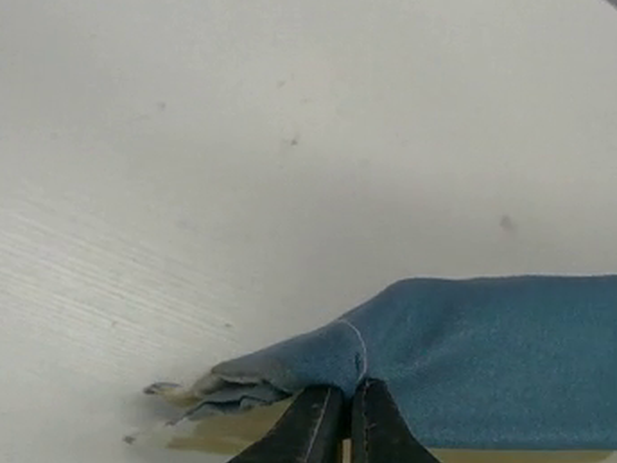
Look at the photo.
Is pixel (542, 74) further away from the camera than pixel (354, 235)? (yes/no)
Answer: Yes.
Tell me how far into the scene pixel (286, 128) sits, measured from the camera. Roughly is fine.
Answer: 520 mm.
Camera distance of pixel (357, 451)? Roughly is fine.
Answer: 97 mm.
